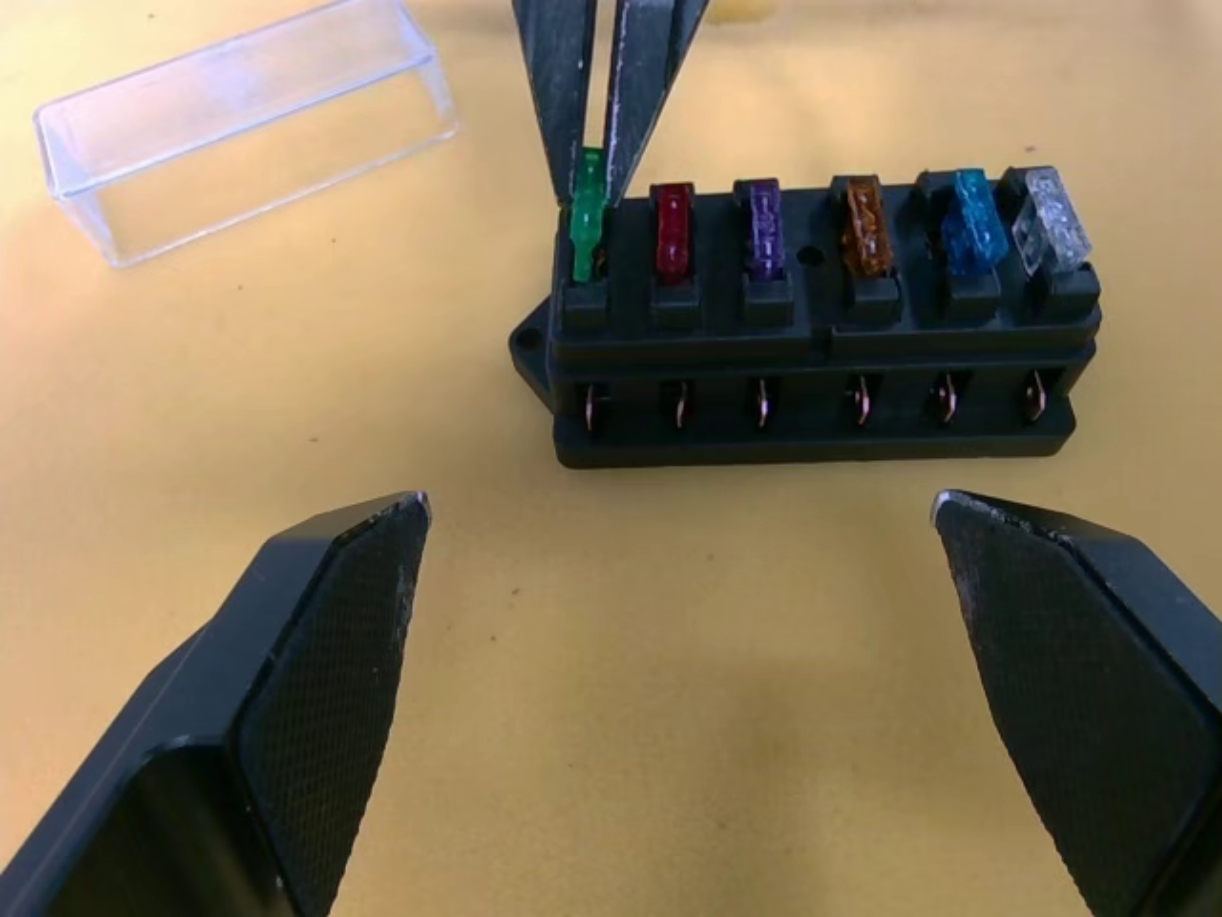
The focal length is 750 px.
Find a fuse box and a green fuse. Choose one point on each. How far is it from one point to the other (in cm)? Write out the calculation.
Fuse box: at (810, 362), depth ~ 13.0 cm
Green fuse: at (590, 226), depth ~ 12.7 cm
Difference in the image plane ~ 4.4 cm
Depth difference = 13.0 - 12.7 = 0.3 cm
Total distance = sqrt(difference in the image plane**2 + depth difference**2) = sqrt(4.4**2 + 0.3**2) = 4.4 cm
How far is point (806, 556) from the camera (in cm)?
13.2
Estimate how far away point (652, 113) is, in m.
0.12
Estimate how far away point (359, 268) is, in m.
0.17
